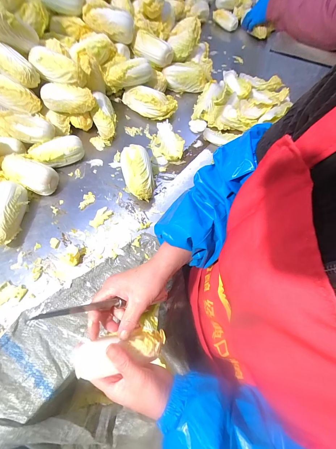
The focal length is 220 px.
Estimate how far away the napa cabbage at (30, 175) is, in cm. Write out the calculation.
Endpoints: (2, 160), (57, 187)
Real size ~ 15.4 cm
Size in the image = sqrt((57 - 2)**2 + (187 - 160)**2) = 61 px
Depth = focal length * real size / size in the image = 220 * 15.4 / 61 = 55.5 cm
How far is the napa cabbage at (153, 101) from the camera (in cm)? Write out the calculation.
Endpoints: (123, 93), (174, 112)
Real size ~ 16.5 cm
Size in the image = sqrt((174 - 123)**2 + (112 - 93)**2) = 54 px
Depth = focal length * real size / size in the image = 220 * 16.5 / 54 = 67.2 cm
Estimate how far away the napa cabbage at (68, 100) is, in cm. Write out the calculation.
Endpoints: (40, 95), (96, 104)
Real size ~ 14.8 cm
Size in the image = sqrt((96 - 40)**2 + (104 - 95)**2) = 57 px
Depth = focal length * real size / size in the image = 220 * 14.8 / 57 = 57.1 cm
